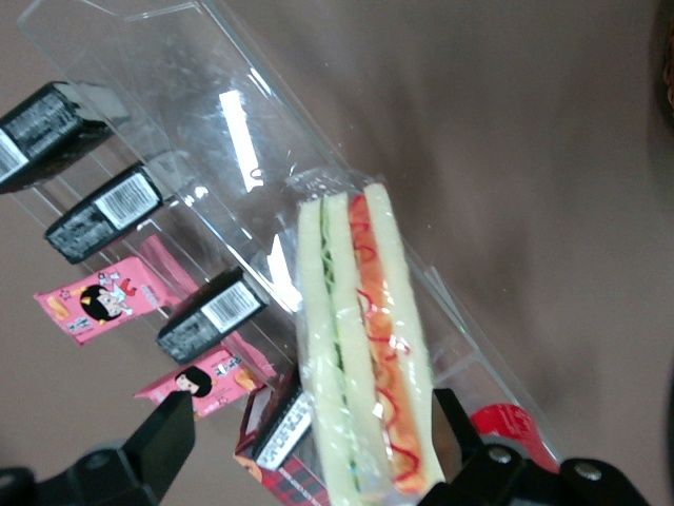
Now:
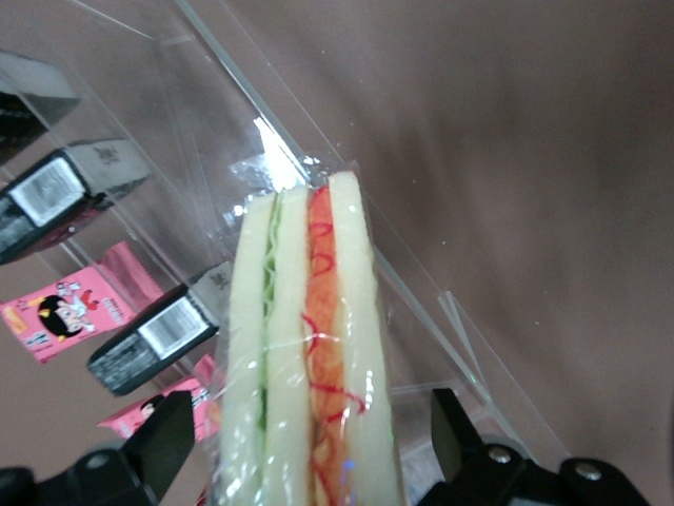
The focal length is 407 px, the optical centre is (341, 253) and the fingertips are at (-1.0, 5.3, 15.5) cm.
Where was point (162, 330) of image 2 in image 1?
[221, 309]
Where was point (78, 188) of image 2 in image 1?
[153, 197]
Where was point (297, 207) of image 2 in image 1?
[340, 210]
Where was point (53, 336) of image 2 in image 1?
[94, 321]
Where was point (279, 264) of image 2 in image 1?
[334, 254]
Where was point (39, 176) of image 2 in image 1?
[120, 188]
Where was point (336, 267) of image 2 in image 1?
[378, 256]
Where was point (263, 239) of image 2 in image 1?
[318, 236]
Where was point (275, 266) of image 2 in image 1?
[331, 256]
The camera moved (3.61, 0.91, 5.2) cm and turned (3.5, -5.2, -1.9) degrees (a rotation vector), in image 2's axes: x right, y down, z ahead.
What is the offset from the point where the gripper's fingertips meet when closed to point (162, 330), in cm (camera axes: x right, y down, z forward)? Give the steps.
Match in image 1: (221, 309)
Lens distortion: small
Corrected for the turn = (221, 309) rotated by (-3.5, 5.2, 1.9) degrees = (257, 330)
Disparity in x = 257 - 162 = 95 px
Pixels from centre = 257 - 341 = -84 px
Depth = (focal length × move right - pixels from centre × move ahead) / disparity = (407 × 3.61 - (-84) × 5.2) / 95 = (1469.27 - (-436.8)) / 95 = 1906.07 / 95 = 20.1 cm
Right of the camera = (x - centre x) × depth / focal length = (162 - 341) × 20.1 / 407 = -8.8 cm
Down from the camera = (y - centre y) × depth / focal length = (330 - 253) × 20.1 / 407 = 3.8 cm
Offset = (right, down, depth) - fingertips = (-8.8, 3.8, 20.1) - (-1.0, 5.3, 15.5) = (-7.8, -1.5, 4.6) cm
Between the fingers? no
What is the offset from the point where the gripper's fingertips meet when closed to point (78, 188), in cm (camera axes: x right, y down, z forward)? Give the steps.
Match in image 1: (153, 197)
Lens distortion: small
Corrected for the turn = (153, 197) rotated by (-3.5, 5.2, 1.9) degrees = (199, 218)
Disparity in x = 199 - 78 = 121 px
Pixels from centre = 199 - 341 = -142 px
Depth = (focal length × move right - pixels from centre × move ahead) / disparity = (407 × 3.61 - (-142) × 5.2) / 121 = (1469.27 - (-738.4)) / 121 = 2207.67 / 121 = 18.2 cm
Right of the camera ≈ -11.9 cm
Down from the camera ≈ -3.0 cm
Offset = (right, down, depth) - fingertips = (-11.9, -3.0, 18.2) - (-1.0, 5.3, 15.5) = (-10.9, -8.3, 2.7) cm
Between the fingers? no
